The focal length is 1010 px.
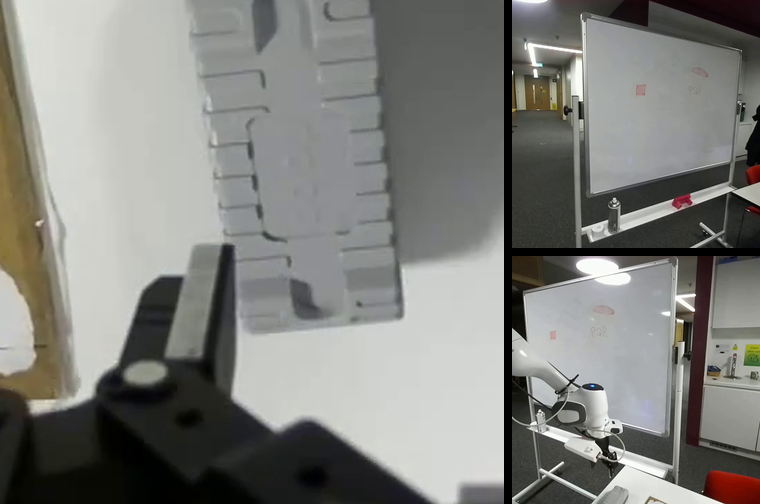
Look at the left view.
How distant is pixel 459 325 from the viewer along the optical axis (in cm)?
37.4

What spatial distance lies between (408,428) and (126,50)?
185 mm

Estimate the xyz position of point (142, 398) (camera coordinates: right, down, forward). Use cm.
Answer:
(-1.2, 1.6, 11.5)

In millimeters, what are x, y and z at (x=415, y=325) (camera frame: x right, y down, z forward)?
(61, 27, 375)

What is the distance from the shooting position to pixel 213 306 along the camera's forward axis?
136mm

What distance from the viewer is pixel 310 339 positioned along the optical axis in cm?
38.1

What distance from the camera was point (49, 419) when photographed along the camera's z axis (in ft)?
0.40

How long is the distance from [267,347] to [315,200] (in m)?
0.11

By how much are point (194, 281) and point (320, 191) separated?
148 millimetres

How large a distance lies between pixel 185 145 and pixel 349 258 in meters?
0.08

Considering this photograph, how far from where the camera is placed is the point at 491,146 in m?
0.34

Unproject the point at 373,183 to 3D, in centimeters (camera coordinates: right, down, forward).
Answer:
(3.5, -2.0, 28.3)

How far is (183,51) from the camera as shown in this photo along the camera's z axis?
0.33 meters

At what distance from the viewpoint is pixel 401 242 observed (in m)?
0.36

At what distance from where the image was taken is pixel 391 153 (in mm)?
341

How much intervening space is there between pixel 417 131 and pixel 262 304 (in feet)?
0.27

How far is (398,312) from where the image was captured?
31.2cm

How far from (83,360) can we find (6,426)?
0.29 meters
